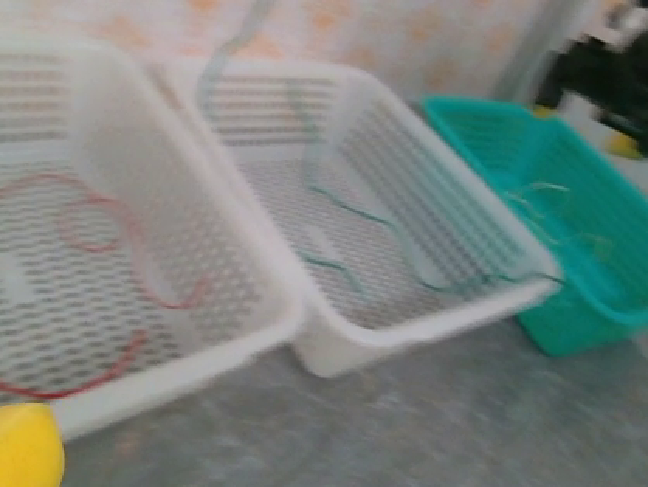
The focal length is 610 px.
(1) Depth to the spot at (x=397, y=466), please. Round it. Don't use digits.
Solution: forty-seven centimetres
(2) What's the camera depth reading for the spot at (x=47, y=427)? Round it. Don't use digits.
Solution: ten centimetres
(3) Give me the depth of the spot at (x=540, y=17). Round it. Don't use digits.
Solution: eighty-one centimetres
